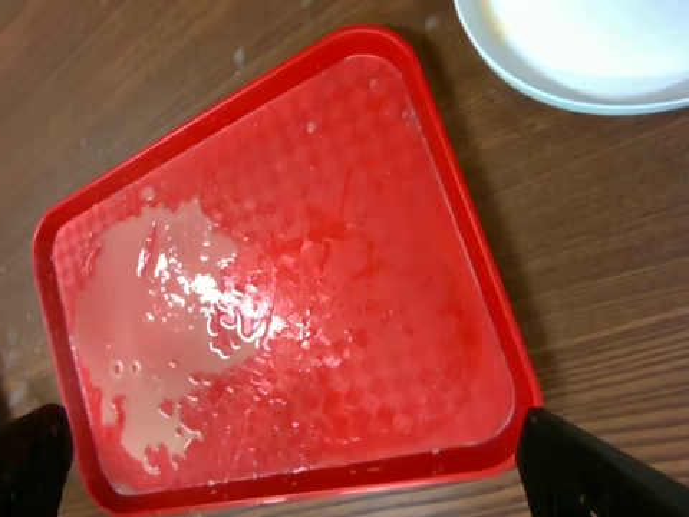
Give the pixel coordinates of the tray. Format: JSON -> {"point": [415, 287]}
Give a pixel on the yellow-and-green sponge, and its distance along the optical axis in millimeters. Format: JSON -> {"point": null, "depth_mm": null}
